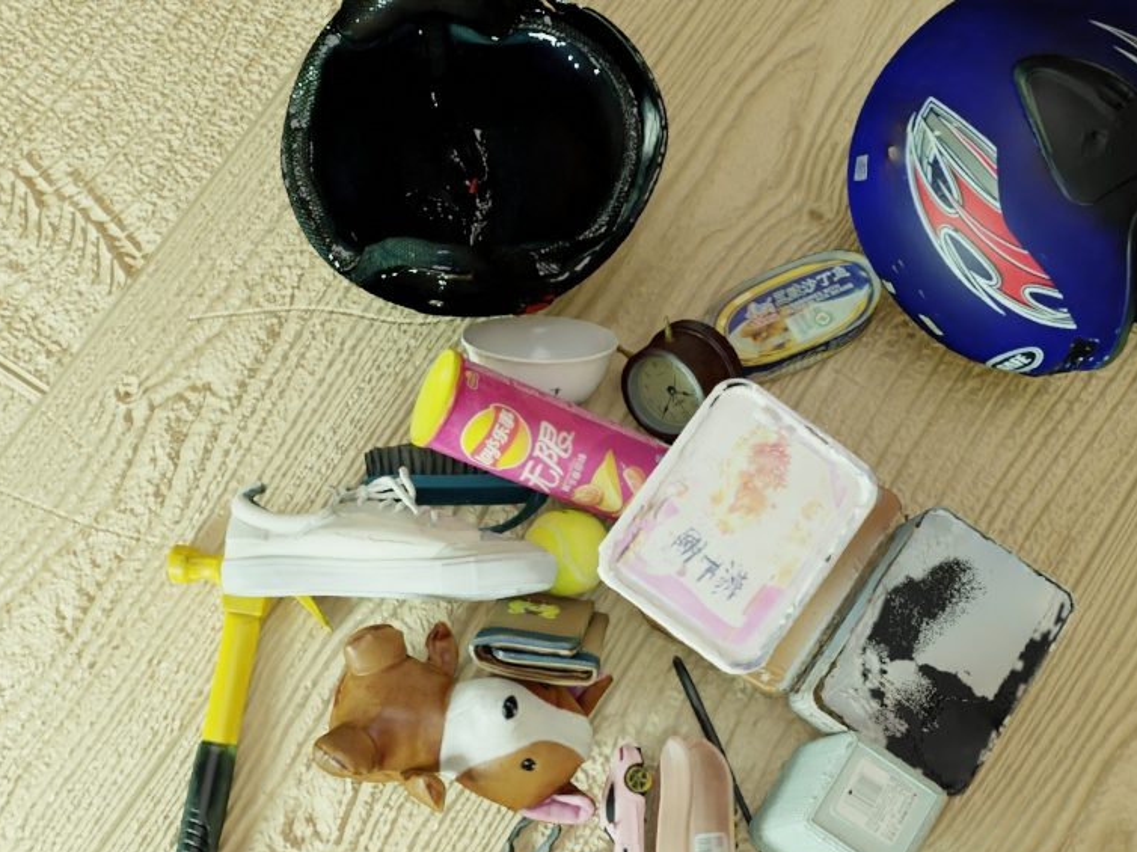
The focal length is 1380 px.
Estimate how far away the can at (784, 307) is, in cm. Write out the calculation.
Edges: (731, 346), (875, 271)
True size ≈ 12.5 cm
Size in the image = √((875 - 731)² + (346 - 271)²) = 162 px
Distance from the camera = focal length · true size / size in the image = 1380 · 12.5 / 162 = 106.5 cm
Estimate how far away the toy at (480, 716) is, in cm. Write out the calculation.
Edges: (327, 727), (592, 810)
True size ≈ 19.6 cm
Size in the image = √((592 - 327)² + (810 - 727)²) = 278 px
Distance from the camera = focal length · true size / size in the image = 1380 · 19.6 / 278 = 97.3 cm
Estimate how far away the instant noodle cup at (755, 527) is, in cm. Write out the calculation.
Edges: (811, 424), (665, 629)
True size ≈ 17.5 cm
Size in the image = √((811 - 665)² + (629 - 424)²) = 252 px
Distance from the camera = focal length · true size / size in the image = 1380 · 17.5 / 252 = 95.8 cm
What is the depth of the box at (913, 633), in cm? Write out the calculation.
Edges: (966, 520), (825, 733)
True size ≈ 18.5 cm
Size in the image = √((966 - 825)² + (733 - 520)²) = 255 px
Distance from the camera = focal length · true size / size in the image = 1380 · 18.5 / 255 = 100.1 cm
